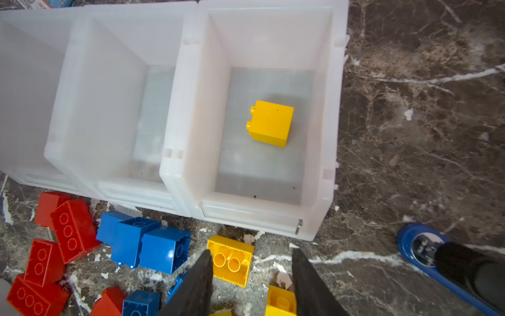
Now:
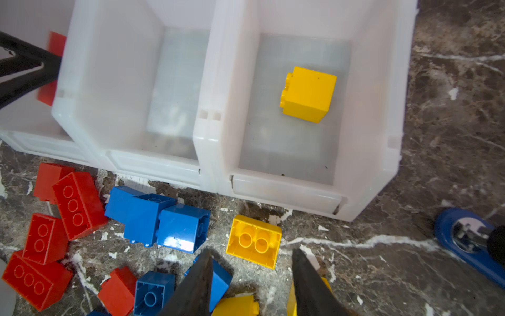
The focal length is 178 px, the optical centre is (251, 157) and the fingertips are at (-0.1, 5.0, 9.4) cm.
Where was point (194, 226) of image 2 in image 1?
[171, 248]
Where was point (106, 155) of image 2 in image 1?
[94, 186]
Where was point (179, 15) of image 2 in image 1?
[159, 56]
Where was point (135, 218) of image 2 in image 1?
[121, 242]
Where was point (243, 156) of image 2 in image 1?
[219, 180]
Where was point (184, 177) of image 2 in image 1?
[163, 203]
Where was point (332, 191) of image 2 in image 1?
[290, 214]
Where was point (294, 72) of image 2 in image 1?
[257, 105]
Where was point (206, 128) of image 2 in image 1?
[170, 166]
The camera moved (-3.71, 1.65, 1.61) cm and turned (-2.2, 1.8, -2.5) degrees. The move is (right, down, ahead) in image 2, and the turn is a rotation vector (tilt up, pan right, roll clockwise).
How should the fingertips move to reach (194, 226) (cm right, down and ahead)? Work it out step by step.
In image 1: (171, 248)
Lens distortion: small
Without the rotation = (171, 248) rotated by (2.2, -1.8, 2.5) degrees = (162, 237)
Disparity in x = 162 − 194 = -32 px
Pixels from centre = 162 − 251 = -89 px
Depth = (focal length × move right − pixels from centre × move ahead) ÷ disparity = (178 × (-3.71) − (-89) × 1.61) ÷ (-32) = (-660.38 − (-143.29)) ÷ (-32) = -517.09 ÷ (-32) = 16.2 cm
Right of the camera ≈ -5.2 cm
Down from the camera ≈ 5.8 cm
From the fingertips = (right, down, depth) − fingertips = (-5.2, 5.8, 16.2) − (-0.1, 5.0, 9.4) = (-5.1, 0.8, 6.8) cm
Between the fingers? no
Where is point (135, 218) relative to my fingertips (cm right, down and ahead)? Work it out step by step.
In image 1: (121, 242)
Lens distortion: small
Without the rotation = (121, 242) rotated by (2.2, -1.8, 2.5) degrees = (111, 230)
Disparity in x = 111 − 135 = -24 px
Pixels from centre = 111 − 251 = -140 px
Depth = (focal length × move right − pixels from centre × move ahead) ÷ disparity = (178 × (-3.71) − (-140) × 1.61) ÷ (-24) = (-660.38 − (-225.4)) ÷ (-24) = -434.98 ÷ (-24) = 18.1 cm
Right of the camera ≈ -11.9 cm
Down from the camera ≈ 5.8 cm
From the fingertips = (right, down, depth) − fingertips = (-11.9, 5.8, 18.1) − (-0.1, 5.0, 9.4) = (-11.8, 0.8, 8.7) cm
Between the fingers? no
